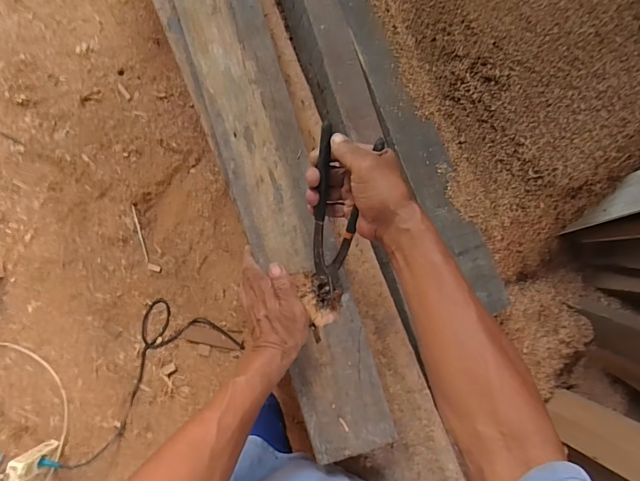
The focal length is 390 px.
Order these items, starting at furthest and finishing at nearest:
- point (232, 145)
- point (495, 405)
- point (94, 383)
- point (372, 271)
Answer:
point (94, 383) > point (372, 271) > point (232, 145) > point (495, 405)

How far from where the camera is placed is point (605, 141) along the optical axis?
0.689 metres

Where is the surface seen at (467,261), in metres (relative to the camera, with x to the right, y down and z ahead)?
(0.288, 0.042, 0.764)

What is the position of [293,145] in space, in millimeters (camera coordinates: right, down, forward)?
(-35, -129, 530)

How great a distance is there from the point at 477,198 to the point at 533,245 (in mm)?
199

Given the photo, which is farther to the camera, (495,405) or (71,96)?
(71,96)

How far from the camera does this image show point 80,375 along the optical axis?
3.829ft

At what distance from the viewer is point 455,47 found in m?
0.811

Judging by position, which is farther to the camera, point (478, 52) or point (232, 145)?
point (478, 52)

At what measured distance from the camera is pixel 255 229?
0.524 meters

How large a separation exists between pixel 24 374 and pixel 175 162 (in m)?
0.775

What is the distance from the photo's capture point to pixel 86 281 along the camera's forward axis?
120.4cm

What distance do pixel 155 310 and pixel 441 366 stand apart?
3.460 feet

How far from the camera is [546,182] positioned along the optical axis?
753 millimetres

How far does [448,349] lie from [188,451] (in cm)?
25.4

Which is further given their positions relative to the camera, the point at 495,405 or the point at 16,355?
the point at 16,355

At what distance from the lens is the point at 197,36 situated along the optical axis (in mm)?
528

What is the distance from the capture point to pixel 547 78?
2.336ft

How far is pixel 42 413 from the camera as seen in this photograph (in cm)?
116.5

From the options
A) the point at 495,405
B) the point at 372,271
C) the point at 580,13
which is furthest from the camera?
the point at 580,13

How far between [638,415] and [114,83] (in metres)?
1.721

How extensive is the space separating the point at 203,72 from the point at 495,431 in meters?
0.525

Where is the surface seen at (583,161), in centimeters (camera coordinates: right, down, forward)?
(47.9, -14.3, 70.9)
